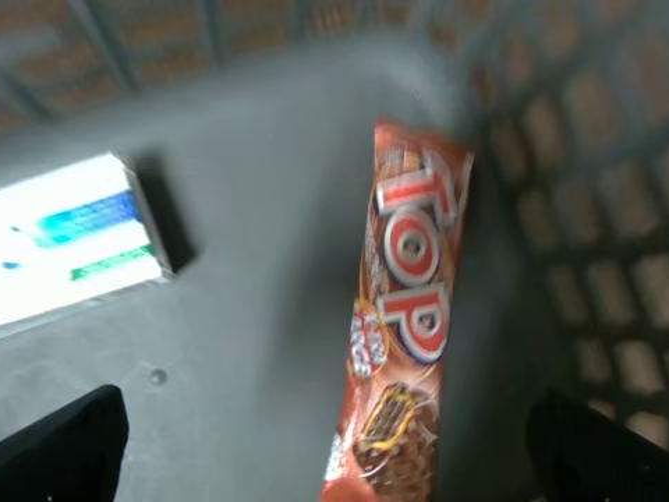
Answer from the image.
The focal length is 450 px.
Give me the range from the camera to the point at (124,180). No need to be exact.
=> 17 centimeters
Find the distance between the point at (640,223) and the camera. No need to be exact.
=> 16 centimeters
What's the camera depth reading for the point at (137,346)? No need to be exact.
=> 19 centimeters
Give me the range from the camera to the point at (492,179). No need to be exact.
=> 22 centimeters
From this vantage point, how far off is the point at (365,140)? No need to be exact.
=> 21 centimeters
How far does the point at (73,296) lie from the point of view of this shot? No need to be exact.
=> 16 centimeters
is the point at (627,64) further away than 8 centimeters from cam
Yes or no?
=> yes
